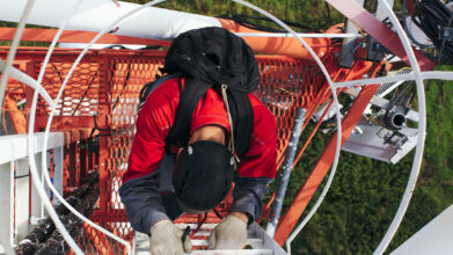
(1) Width across the red t-shirt at 201,117, please.
A) 0.19 metres B) 0.46 metres C) 0.30 metres
Solution: B
(2) Does the width of the work glove at 228,234 exceed 0.067 metres?
A) No B) Yes
Solution: B
(3) Please estimate how far the black backpack at 207,73 lies from the red t-shirt at 201,117.
A) 0.16 metres B) 0.04 metres C) 0.08 metres
Solution: A
